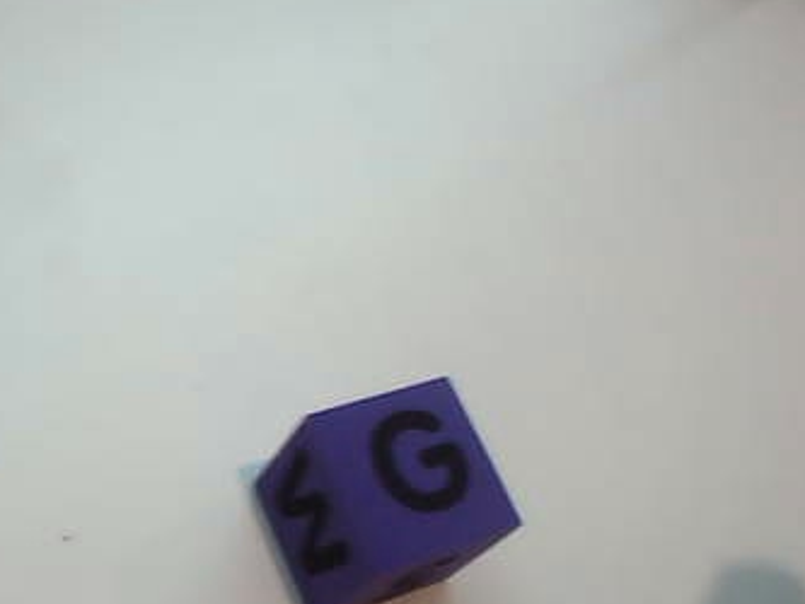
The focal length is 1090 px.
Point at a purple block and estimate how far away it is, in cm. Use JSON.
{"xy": [385, 494], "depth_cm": 30.5}
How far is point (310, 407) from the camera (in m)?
0.371
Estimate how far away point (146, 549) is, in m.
0.330
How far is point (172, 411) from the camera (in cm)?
35.5
